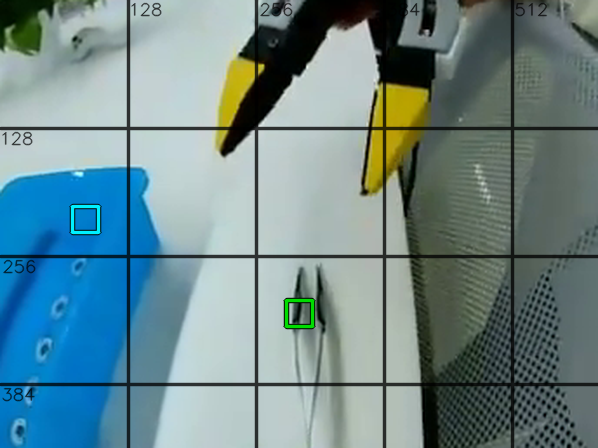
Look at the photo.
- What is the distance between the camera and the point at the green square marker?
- 18.2 centimeters or so.
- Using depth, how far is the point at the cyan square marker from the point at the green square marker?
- Around 15.1 centimeters, point to point.
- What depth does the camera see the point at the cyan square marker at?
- It's roughly 21.1 centimeters from the lens.
